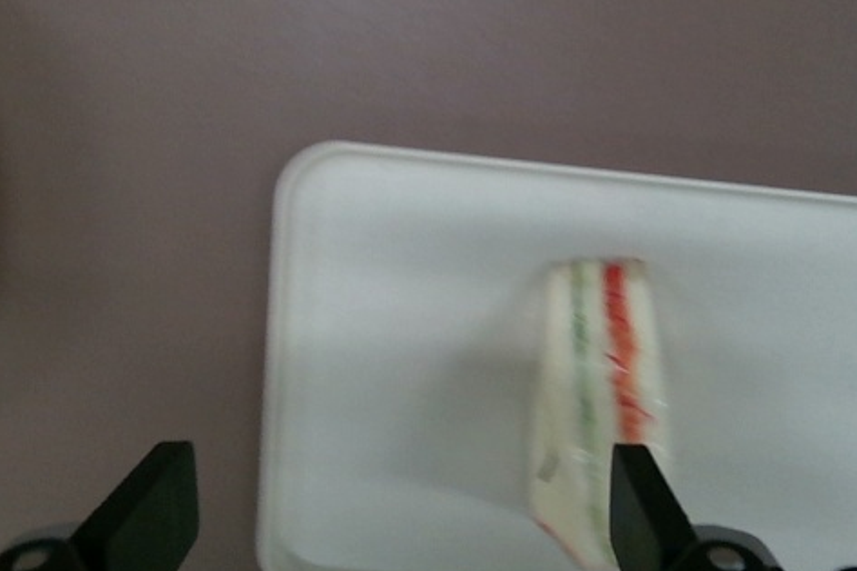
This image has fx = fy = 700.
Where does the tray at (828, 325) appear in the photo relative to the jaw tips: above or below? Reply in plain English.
The tray at (828, 325) appears above the jaw tips in the photo.

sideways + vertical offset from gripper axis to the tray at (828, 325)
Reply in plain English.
The alignment correction needed for the tray at (828, 325) in the tool frame is 209 millimetres right and 34 millimetres down.

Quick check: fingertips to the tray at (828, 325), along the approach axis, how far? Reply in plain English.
Depth-wise, along the approach, the tray lies in front of the fingers by 204 millimetres.

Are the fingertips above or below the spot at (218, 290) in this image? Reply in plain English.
In the image, the fingertips are below the spot at (218, 290).

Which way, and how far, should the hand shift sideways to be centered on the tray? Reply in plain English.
I need to move sideways to line up with the tray, and the move is 209 millimetres right.

